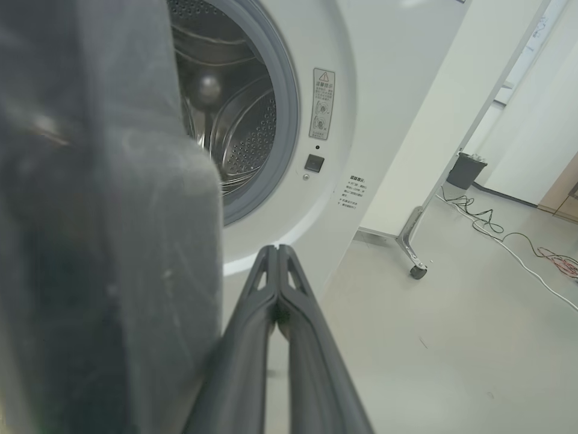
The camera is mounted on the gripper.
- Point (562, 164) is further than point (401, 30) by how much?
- 2.475 m
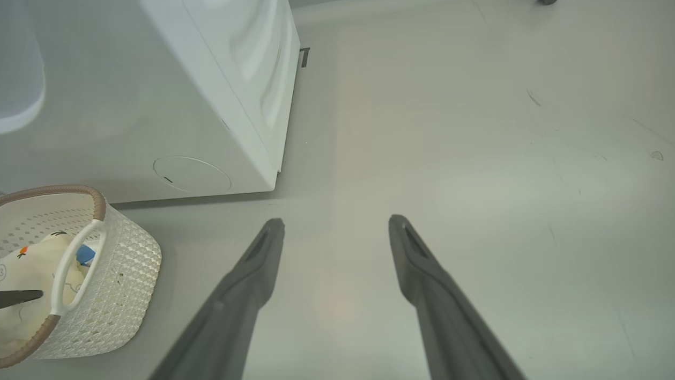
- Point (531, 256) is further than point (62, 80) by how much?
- 0.094 m
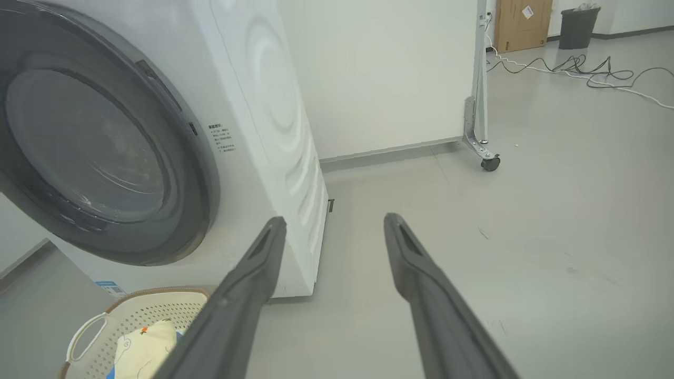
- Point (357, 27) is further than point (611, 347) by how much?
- 0.423 m
